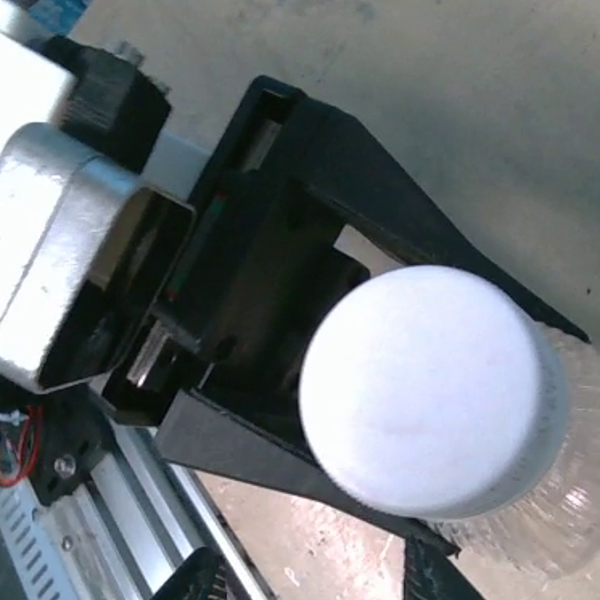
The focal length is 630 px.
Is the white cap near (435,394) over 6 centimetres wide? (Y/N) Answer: N
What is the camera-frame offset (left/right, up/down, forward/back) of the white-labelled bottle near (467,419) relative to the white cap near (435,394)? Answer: 0.4 centimetres right / 0.3 centimetres down / 0.3 centimetres back
